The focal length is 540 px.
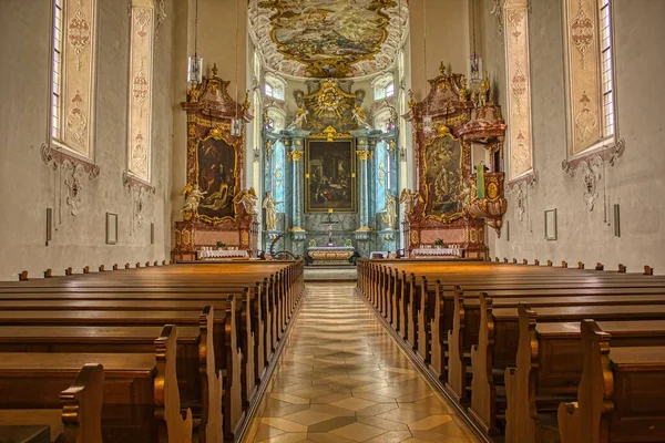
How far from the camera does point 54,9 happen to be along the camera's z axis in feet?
27.3

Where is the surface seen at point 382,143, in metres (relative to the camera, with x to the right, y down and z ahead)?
(2.23, -3.45, 24.05)

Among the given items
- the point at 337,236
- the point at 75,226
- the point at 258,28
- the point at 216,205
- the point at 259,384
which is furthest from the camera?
the point at 337,236

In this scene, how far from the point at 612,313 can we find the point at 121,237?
9.81 metres

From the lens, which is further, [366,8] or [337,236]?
[337,236]

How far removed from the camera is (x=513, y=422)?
2.88 m

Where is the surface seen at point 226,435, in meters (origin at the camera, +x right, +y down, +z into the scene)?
(-0.62, 1.26, 3.20)

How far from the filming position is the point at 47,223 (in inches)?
309

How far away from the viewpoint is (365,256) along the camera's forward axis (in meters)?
23.5

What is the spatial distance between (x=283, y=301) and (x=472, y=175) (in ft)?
25.8

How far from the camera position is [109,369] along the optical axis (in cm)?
185

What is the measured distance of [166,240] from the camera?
48.5 feet

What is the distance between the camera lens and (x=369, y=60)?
2380 cm

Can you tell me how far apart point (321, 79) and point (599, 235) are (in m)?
18.2

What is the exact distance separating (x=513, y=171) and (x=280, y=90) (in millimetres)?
14336

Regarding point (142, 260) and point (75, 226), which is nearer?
point (75, 226)

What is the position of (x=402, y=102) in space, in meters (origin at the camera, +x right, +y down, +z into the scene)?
(2.69, -4.56, 20.83)

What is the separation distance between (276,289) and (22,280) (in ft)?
10.7

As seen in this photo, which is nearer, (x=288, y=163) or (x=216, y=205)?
(x=216, y=205)

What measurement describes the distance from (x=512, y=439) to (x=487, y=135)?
35.6ft

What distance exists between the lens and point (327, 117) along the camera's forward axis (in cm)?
2494

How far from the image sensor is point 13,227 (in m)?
6.96

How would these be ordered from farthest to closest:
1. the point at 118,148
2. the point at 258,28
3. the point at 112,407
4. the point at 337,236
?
the point at 337,236 → the point at 258,28 → the point at 118,148 → the point at 112,407
